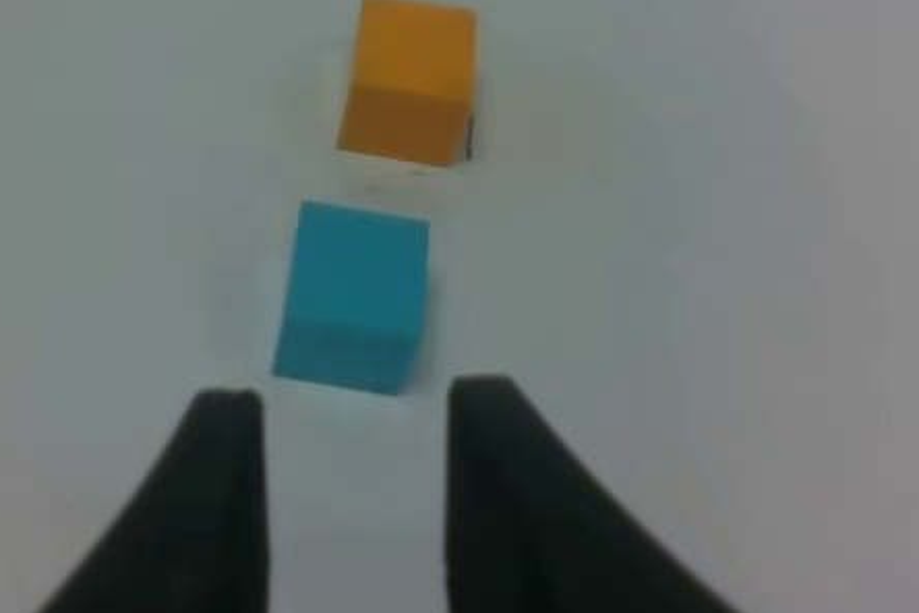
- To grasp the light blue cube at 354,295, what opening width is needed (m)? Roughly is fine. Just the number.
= 0.04
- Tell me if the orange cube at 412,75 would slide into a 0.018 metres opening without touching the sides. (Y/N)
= N
